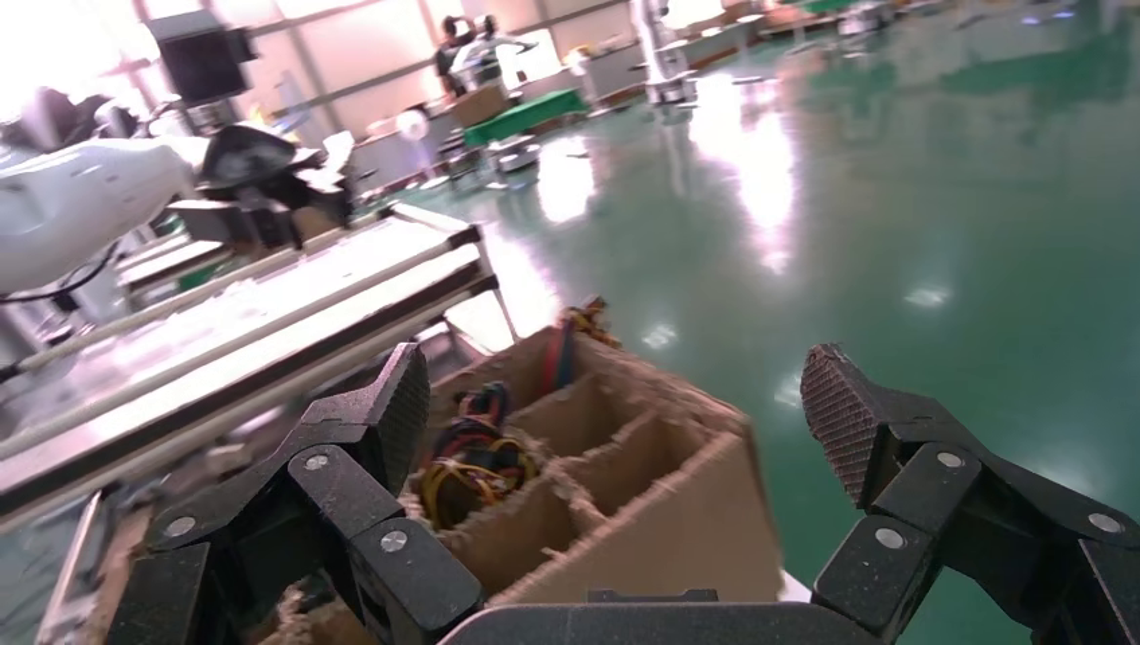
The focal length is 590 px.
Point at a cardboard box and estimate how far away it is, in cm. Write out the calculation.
Pixel: (480, 104)
Edges: (454, 116), (503, 95)
Size in pixels = √((503 - 454)² + (116 - 95)²) = 53 px
Real size ≈ 48.1 cm
Distance = focal length · real size / size in pixels = 590 · 48.1 / 53 = 535.5 cm
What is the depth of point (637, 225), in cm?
343.8
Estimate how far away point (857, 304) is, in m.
2.121
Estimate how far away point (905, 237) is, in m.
2.414
